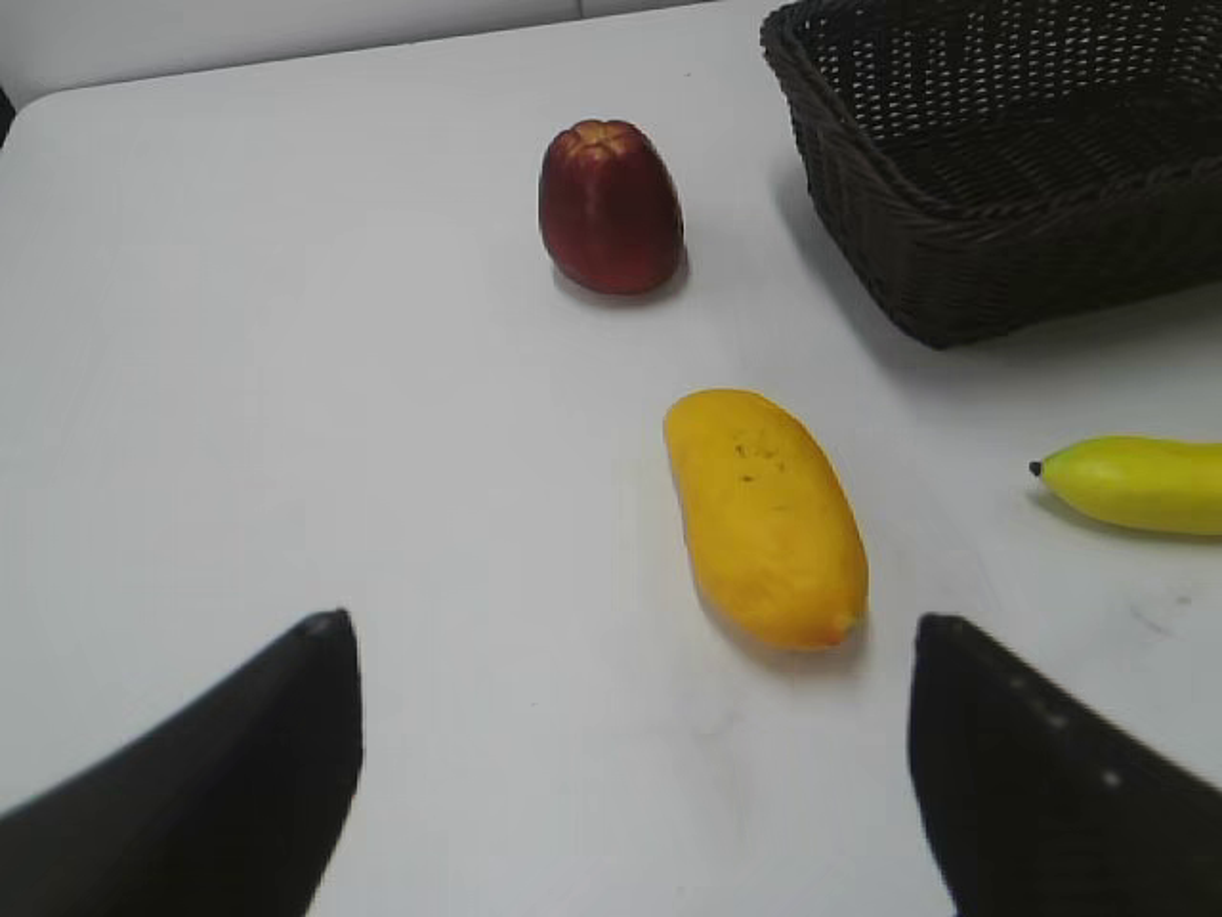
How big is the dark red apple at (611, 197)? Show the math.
Actual span ≈ 8.2 cm
Edges: (611, 121), (611, 293)
Span in the image = 293 - 121 = 172 px
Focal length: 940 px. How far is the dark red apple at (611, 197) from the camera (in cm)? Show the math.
Distance = focal length * actual span / span in the image = 940 * 8.2 / 172 = 44.8 cm
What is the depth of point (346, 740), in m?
0.115
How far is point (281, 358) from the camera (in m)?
0.470
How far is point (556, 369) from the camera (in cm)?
45.9
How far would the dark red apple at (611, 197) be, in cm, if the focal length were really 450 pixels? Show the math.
Distance = focal length * actual span / span in the image = 450 * 8.2 / 172 = 21.5 cm
